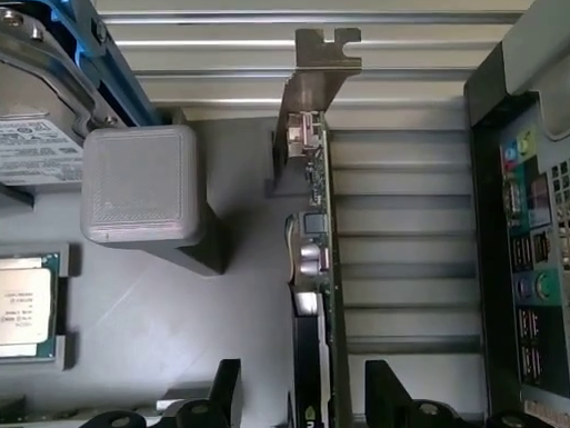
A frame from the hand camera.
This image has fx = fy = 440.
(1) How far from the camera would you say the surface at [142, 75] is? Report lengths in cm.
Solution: 27
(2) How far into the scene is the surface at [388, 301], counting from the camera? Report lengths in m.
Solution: 0.24
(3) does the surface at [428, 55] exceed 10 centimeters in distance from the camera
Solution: yes
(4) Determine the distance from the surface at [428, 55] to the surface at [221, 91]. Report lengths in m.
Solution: 0.13
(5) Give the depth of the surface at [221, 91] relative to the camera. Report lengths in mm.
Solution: 268
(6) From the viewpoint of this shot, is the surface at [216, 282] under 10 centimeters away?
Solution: no
